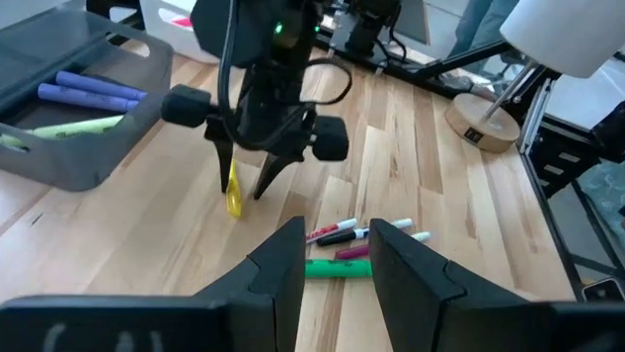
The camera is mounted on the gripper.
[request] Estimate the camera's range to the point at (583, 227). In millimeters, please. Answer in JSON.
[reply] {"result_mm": 2065}
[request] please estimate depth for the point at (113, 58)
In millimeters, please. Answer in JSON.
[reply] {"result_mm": 417}
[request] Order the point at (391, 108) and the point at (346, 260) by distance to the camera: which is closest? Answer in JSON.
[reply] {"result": "point at (346, 260)"}
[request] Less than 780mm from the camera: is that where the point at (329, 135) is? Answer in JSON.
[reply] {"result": true}
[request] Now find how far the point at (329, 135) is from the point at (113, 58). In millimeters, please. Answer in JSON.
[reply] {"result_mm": 306}
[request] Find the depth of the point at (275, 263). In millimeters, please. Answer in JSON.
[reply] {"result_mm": 71}
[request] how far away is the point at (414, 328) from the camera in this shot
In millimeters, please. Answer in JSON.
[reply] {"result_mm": 72}
